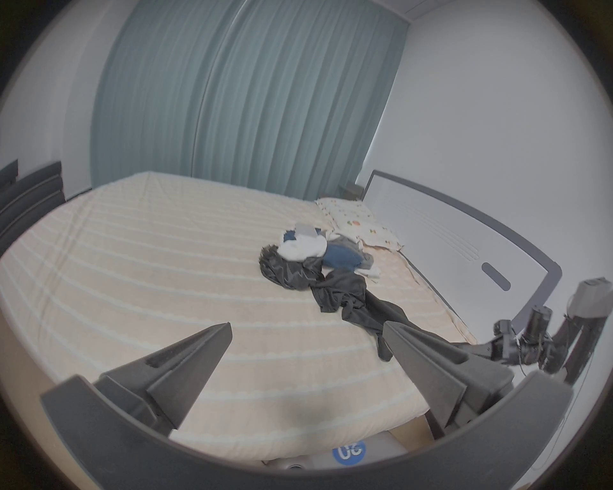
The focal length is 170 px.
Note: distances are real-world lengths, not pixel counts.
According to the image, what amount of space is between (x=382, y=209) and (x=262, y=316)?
115.7 cm

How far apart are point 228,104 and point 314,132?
2.818 feet

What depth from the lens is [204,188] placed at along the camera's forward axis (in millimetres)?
1001

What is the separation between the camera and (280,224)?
33.21 inches

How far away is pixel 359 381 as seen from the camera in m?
0.287

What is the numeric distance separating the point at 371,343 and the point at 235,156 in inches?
67.99

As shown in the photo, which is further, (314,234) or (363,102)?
(363,102)

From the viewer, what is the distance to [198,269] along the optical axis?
0.424m

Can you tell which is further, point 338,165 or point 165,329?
point 338,165

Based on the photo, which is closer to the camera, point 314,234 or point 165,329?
point 165,329

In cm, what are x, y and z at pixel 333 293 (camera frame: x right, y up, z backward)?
(8.6, -14.8, -49.3)

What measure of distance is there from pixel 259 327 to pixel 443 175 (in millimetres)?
1116

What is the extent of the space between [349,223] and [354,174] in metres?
1.051

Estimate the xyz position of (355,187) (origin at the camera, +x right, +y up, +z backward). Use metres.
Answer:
(0.516, 0.599, -1.629)

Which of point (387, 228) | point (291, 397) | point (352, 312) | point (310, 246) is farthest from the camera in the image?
point (387, 228)

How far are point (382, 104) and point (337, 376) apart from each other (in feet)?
6.984

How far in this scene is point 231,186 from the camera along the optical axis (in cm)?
119.6

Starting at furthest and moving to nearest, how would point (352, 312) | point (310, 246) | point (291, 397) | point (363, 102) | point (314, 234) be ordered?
point (363, 102), point (314, 234), point (310, 246), point (352, 312), point (291, 397)

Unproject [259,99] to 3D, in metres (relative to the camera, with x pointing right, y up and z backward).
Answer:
(-0.417, 1.310, -1.161)

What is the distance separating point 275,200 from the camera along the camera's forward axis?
1.171 meters

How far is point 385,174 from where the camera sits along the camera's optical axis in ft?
3.935

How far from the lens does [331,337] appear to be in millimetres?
376

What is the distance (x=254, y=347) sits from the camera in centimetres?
30.2
